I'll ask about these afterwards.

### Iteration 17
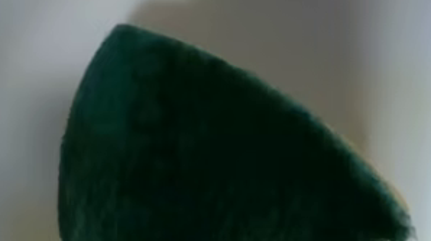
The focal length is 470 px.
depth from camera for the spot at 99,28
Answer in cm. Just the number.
10.2

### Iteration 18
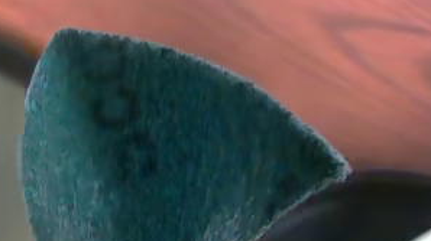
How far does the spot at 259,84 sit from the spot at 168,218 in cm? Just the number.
30.2
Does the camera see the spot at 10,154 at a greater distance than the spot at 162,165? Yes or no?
yes
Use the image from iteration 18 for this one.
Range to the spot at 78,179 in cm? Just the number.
7.9

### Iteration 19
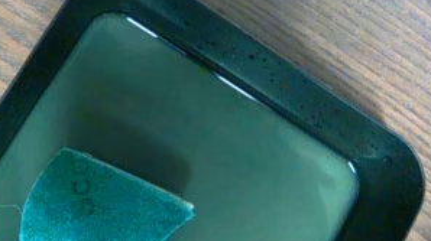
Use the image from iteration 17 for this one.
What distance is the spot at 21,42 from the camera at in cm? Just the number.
9.8
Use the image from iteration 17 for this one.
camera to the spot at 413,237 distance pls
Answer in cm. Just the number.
11.7
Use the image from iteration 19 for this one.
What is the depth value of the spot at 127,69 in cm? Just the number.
24.1
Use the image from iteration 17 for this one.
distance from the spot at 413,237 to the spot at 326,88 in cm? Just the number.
4.1
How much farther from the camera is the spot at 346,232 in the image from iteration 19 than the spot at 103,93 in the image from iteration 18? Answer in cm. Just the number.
18.3
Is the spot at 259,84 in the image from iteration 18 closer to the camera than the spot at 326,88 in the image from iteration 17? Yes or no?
no
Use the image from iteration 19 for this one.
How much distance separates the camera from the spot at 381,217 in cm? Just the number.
25.6
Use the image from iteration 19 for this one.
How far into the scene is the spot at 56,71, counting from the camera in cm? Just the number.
22.8
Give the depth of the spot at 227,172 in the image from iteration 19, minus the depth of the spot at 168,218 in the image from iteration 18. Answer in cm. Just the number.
17.0
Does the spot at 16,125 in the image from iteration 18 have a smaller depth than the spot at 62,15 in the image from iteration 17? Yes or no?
no
